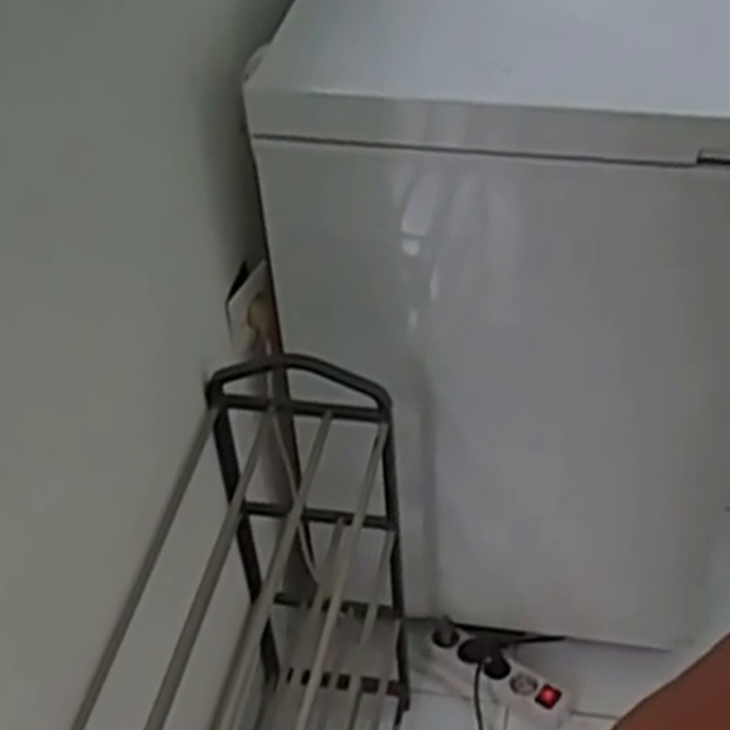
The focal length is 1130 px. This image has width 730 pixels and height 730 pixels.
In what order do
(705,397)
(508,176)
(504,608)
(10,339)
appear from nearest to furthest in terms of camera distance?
(10,339)
(508,176)
(705,397)
(504,608)

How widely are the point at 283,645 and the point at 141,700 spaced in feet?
0.814

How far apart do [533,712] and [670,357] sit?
519 millimetres

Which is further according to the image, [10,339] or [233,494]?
[233,494]

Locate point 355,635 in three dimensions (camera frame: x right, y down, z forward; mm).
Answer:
(-13, 370, 1531)

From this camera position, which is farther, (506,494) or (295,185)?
(506,494)

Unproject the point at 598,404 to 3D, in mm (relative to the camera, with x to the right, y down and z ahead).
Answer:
(285, 48, 1361)

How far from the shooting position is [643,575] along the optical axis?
63.41 inches

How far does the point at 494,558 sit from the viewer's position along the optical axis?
152.6cm

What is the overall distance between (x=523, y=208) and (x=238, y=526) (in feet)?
1.631

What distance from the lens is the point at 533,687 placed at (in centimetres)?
147.9

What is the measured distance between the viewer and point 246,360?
1128mm

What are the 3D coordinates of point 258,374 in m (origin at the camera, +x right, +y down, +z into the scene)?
(-0.106, 0.009, 1.133)

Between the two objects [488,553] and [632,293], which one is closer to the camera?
[632,293]

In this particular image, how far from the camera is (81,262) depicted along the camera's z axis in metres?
0.912

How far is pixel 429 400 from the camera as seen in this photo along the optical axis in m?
1.315

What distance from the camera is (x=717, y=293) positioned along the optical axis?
120.2cm

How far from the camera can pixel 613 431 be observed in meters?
1.411

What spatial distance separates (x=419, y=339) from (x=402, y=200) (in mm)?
190

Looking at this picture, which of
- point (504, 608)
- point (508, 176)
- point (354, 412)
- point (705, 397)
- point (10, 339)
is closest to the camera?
point (10, 339)

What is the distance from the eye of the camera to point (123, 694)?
4.154 ft

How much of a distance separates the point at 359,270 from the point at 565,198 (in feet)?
0.796

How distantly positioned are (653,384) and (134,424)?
0.646 meters
